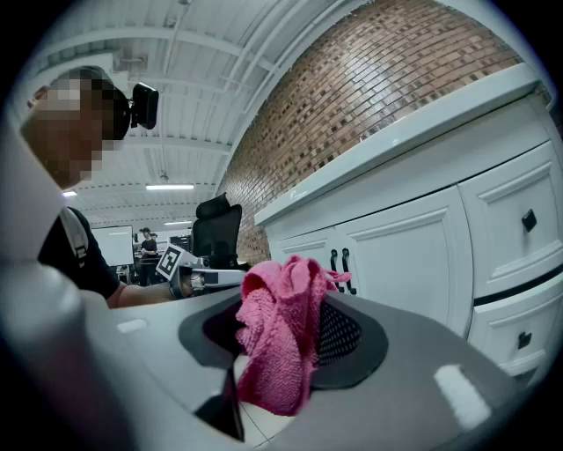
Prompt: need distance the point at column 256, row 212 to the point at column 243, row 130
Answer in cm.
Response: 147

Prompt: need distance the point at column 340, row 211 to the point at column 216, row 199
Answer in cm.
Response: 102

Prompt: need distance the point at column 297, row 136 to the point at column 206, row 187
Answer in cm.
Response: 360

Prompt: What distance is the point at column 256, row 212 from the camera at? Answer in cm.
Response: 171

Prompt: Camera-wise, the point at column 206, row 187 or the point at column 243, row 130, which is closer?
Response: point at column 243, row 130

Prompt: the point at column 340, row 211 or the point at column 257, row 124 nearer to camera
Response: point at column 340, row 211

Prompt: Need depth of the point at column 297, row 136 from the camera. Answer in cm.
Response: 104

